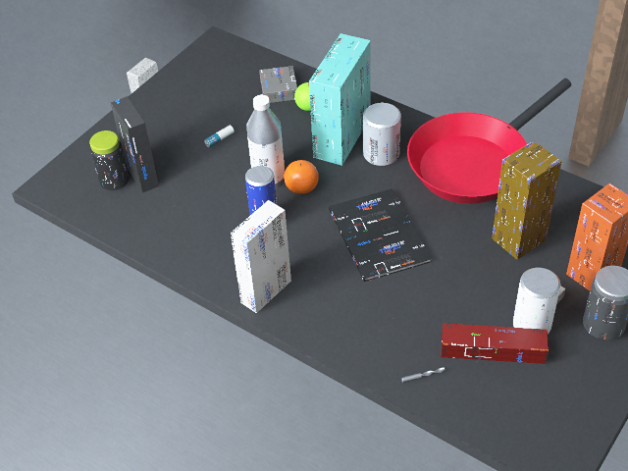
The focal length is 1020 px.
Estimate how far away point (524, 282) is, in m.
1.69
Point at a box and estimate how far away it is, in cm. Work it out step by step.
Pixel: (134, 143)
Opposite edges: (123, 97), (147, 190)
Size in the image = sqrt((147 - 123)^2 + (190 - 97)^2) = 96 px
True size ≈ 19.2 cm
Depth = focal length * true size / size in the image = 1020 * 19.2 / 96 = 204.0 cm
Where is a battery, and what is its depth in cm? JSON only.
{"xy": [219, 135], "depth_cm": 211.8}
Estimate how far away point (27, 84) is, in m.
3.68
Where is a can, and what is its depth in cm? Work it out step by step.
Pixel: (382, 133)
Opposite edges: (382, 103), (382, 165)
Size in the image = 165 - 103 = 62 px
True size ≈ 12.4 cm
Depth = focal length * true size / size in the image = 1020 * 12.4 / 62 = 204.0 cm
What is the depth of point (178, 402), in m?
2.76
